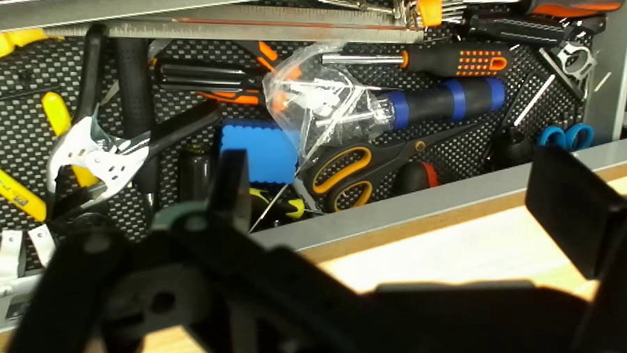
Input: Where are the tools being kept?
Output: In an open, lined drawer
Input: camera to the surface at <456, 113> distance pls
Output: 475 mm
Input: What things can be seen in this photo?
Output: A drawer holds scissors, screwdrivers, a metal ruler, a clear plastic bag, a blue block and various other hand tools, with black gripper parts in front.
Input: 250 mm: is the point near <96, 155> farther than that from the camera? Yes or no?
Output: Yes
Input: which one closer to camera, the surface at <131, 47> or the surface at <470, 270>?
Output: The surface at <131, 47>
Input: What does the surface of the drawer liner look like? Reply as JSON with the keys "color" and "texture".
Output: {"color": "black", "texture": "grid of small holes or bumps"}
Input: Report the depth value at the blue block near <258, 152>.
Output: 416 mm
